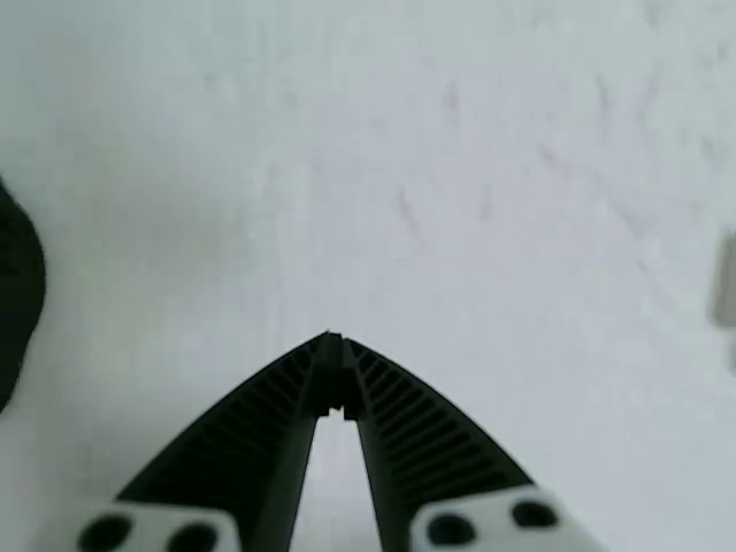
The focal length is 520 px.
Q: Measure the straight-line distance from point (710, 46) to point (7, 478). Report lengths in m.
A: 0.342 m
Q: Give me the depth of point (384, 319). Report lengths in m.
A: 0.209 m
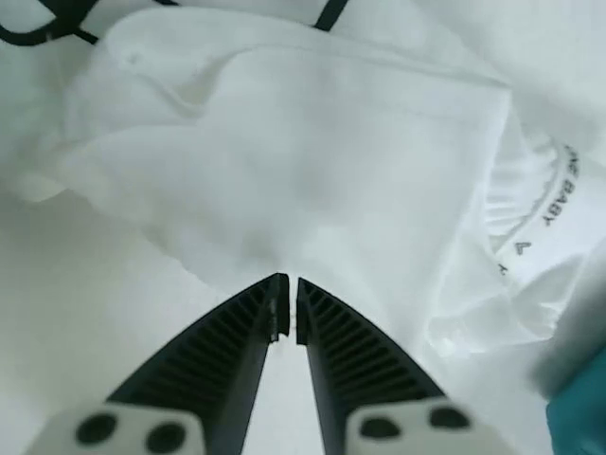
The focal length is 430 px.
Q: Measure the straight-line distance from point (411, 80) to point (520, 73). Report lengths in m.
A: 0.032 m
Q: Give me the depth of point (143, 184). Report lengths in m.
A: 0.141 m
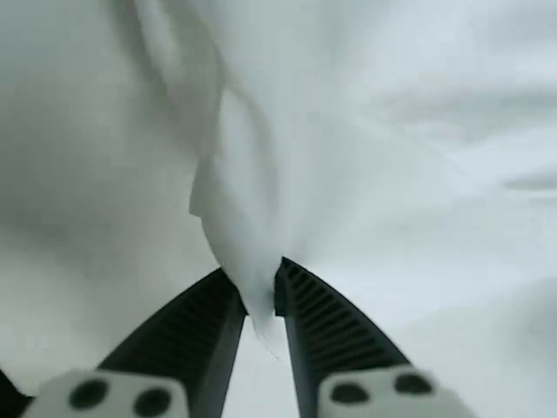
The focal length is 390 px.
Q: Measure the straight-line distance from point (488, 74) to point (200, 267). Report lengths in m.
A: 0.124 m
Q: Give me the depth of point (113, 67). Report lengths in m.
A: 0.129 m
